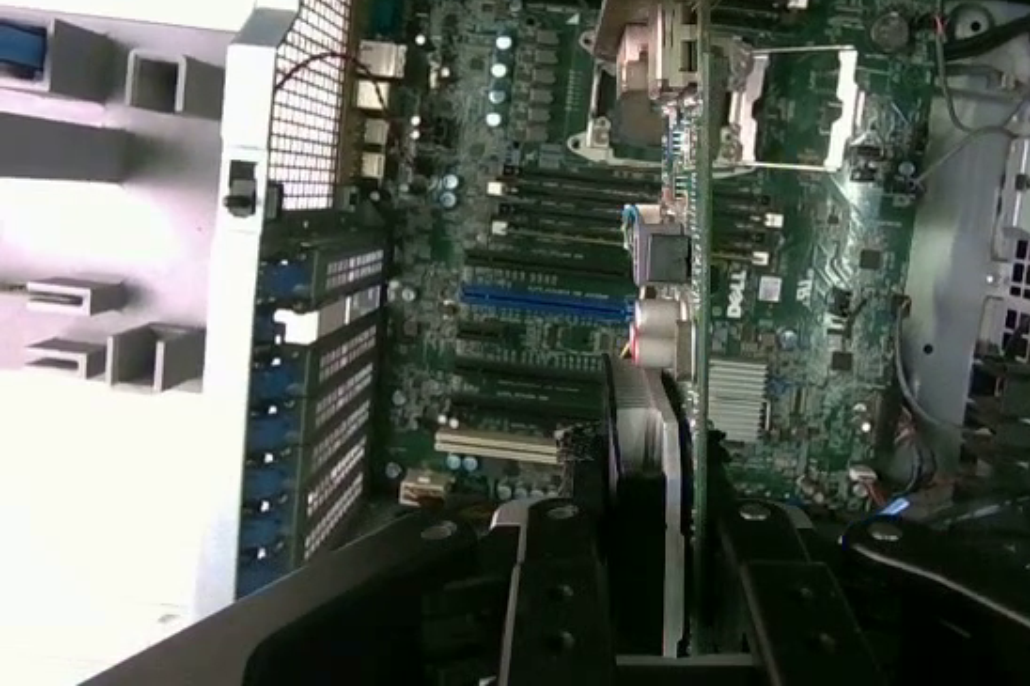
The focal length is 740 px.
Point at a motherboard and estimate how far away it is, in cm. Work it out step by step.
Location: (515, 151)
Edges: (381, 206), (912, 215)
Apparent size = √((912 - 381)² + (215 - 206)²) = 531 px
True size ≈ 29.3 cm
Distance = focal length × true size / apparent size = 740 × 29.3 / 531 = 40.8 cm
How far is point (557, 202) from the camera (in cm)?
40.4
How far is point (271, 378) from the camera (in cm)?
29.5
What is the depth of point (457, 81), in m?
0.40
